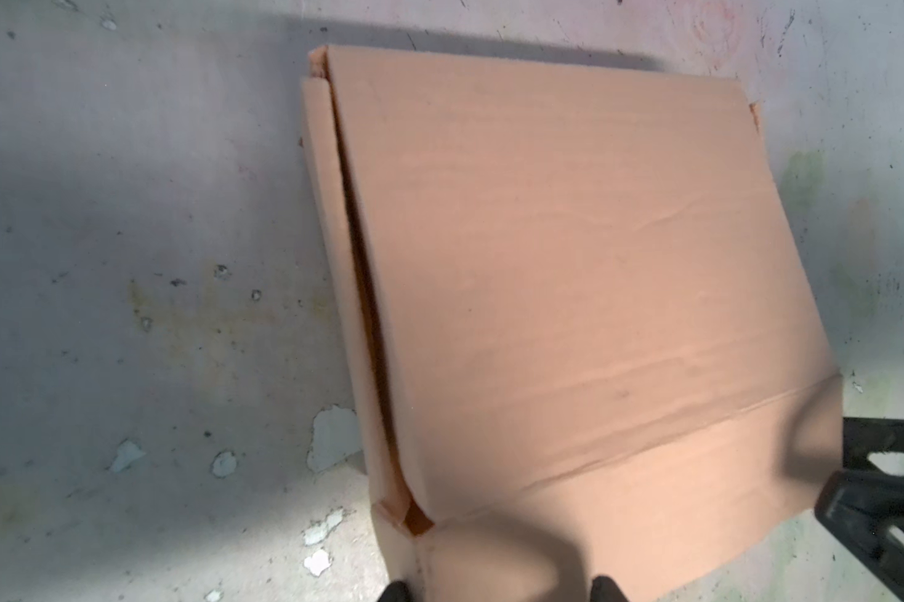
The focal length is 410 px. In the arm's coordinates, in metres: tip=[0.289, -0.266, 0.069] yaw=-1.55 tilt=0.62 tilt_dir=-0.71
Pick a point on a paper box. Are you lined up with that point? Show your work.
Paper box: at (598, 398)
Spot straight below the gripper: (494, 598)
Offset right in the picture ≈ 0.028 m
Offset up in the picture ≈ 0.040 m
Picture right, in the arm's axes = (cos(yaw), sin(yaw)) = (cos(-1.55), sin(-1.55)) = (0.021, -1.000)
Picture up, in the arm's axes = (-sin(yaw), cos(yaw)) = (1.000, 0.021)
Move = offset right × picture right + offset up × picture up = 0.028 × (0.021, -1.000) + 0.040 × (1.000, 0.021) = (0.041, -0.027) m
Target = tip + move = (0.289, -0.266) + (0.041, -0.027) = (0.330, -0.293) m
Distance to move = √(0.041² + (-0.027)²) = 0.049 m
Lined up (within 0.02 m)? 0.049 ≥ 0.02, so no
